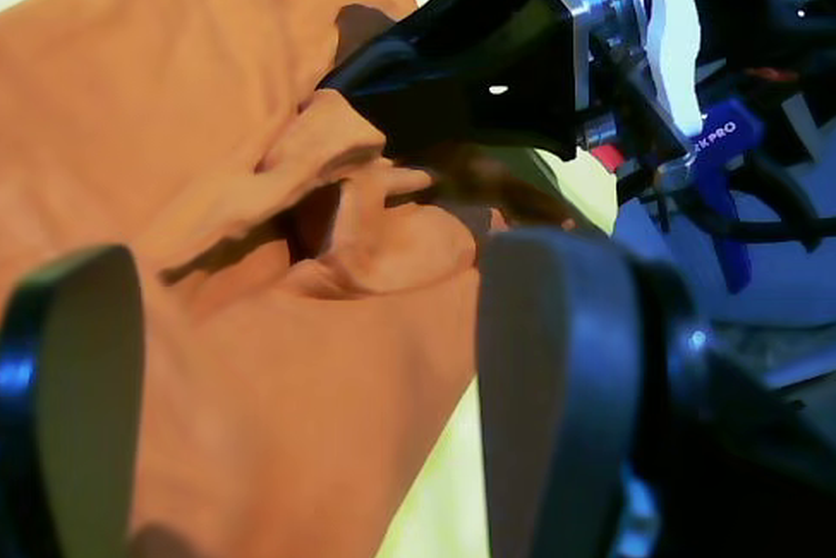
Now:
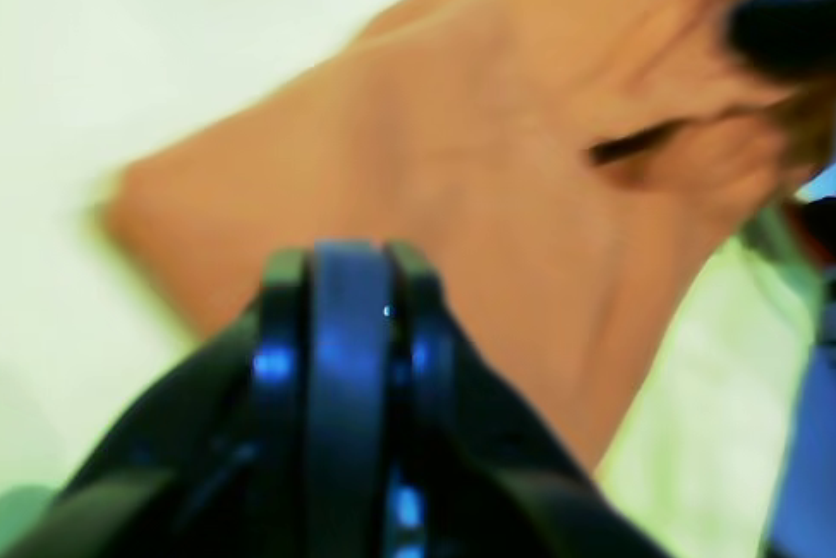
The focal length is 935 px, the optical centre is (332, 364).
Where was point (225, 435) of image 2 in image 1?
on the gripper
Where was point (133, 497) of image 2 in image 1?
on the gripper
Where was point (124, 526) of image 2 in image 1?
on the gripper
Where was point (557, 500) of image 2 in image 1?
on the gripper
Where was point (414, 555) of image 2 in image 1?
on the gripper
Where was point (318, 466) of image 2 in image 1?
moved
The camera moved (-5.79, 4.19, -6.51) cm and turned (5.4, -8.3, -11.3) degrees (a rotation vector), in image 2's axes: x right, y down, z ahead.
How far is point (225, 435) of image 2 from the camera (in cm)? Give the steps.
In image 1: it moves with the camera, so can't triangulate
Depth: about 9.4 cm
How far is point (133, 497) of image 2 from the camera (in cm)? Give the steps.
In image 1: it moves with the camera, so can't triangulate
Depth: about 8.2 cm
